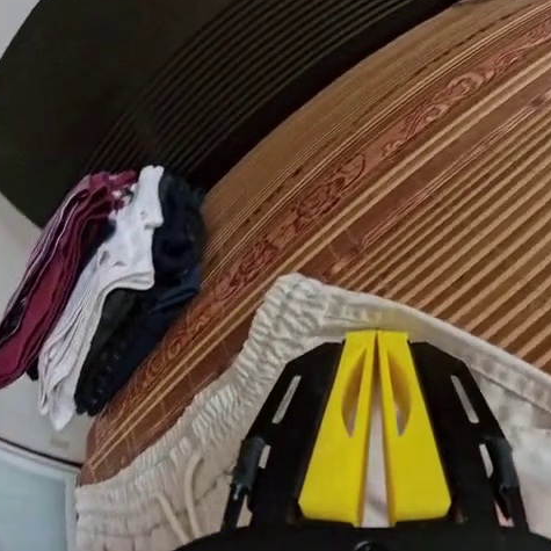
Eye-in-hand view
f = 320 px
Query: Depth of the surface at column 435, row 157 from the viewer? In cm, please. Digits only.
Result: 26.2
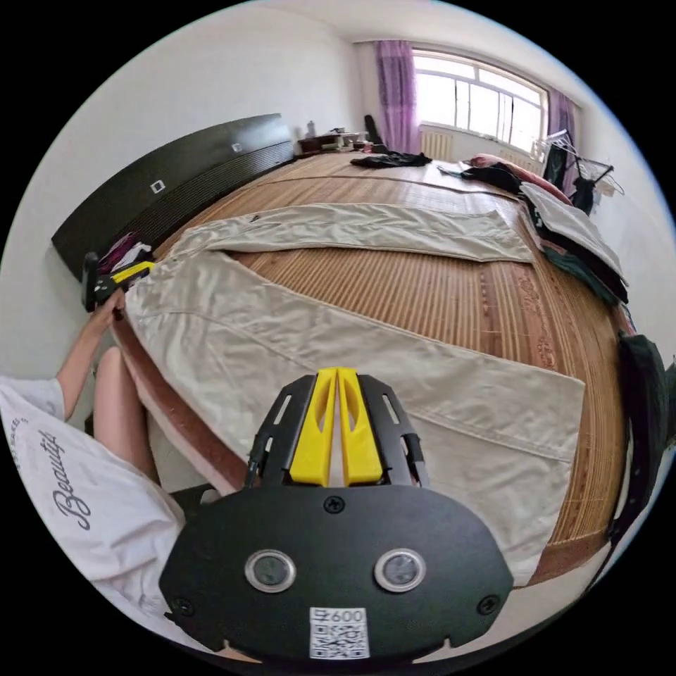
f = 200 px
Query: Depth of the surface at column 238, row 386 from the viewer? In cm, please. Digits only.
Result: 26.4
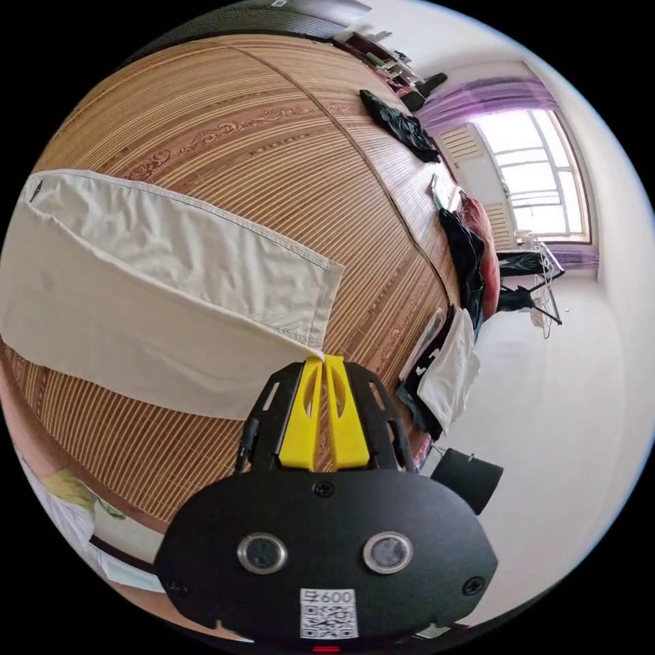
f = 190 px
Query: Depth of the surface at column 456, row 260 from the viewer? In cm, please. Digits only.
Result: 63.7
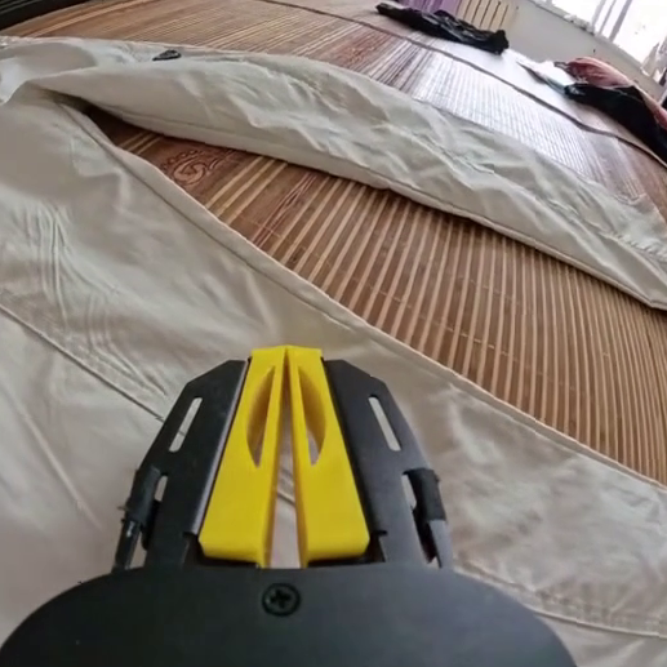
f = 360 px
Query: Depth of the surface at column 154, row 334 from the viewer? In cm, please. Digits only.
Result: 18.3
